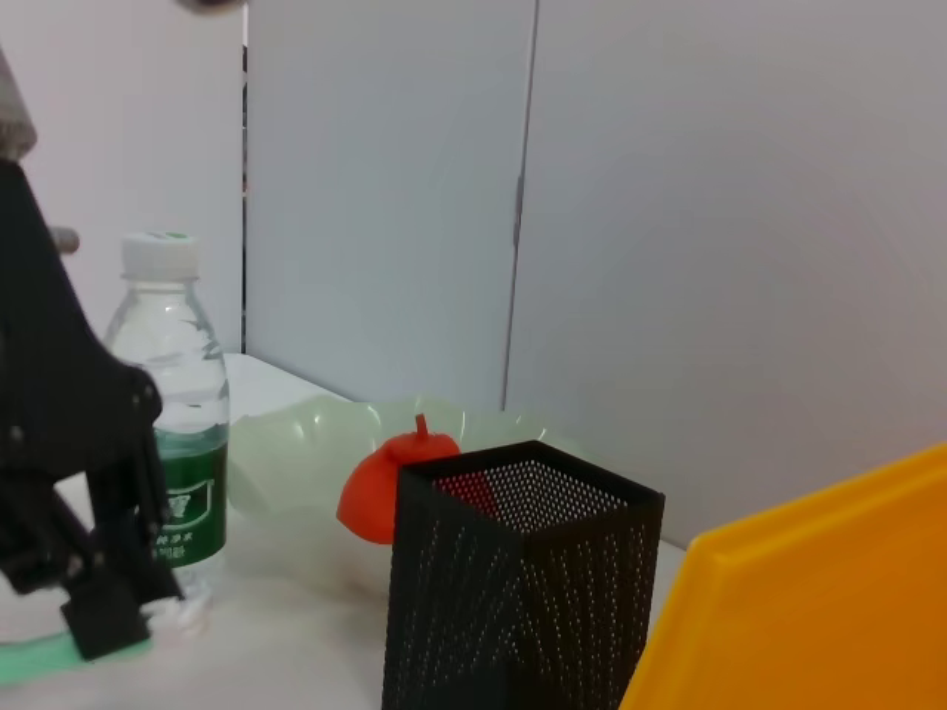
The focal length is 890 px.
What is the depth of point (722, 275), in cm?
50.6
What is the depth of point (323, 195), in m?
0.804
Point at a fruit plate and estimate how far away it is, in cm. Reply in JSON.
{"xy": [298, 443], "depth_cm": 56.6}
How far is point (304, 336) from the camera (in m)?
0.856
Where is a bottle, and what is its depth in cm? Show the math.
Position in the image: (175, 443)
Opposite edges: (135, 235), (215, 554)
Apparent size = √((215 − 135)² + (554 − 235)²) = 329 px
Real size ≈ 15.3 cm
Distance from the camera = focal length × real size / apparent size = 890 × 15.3 / 329 = 41.4 cm
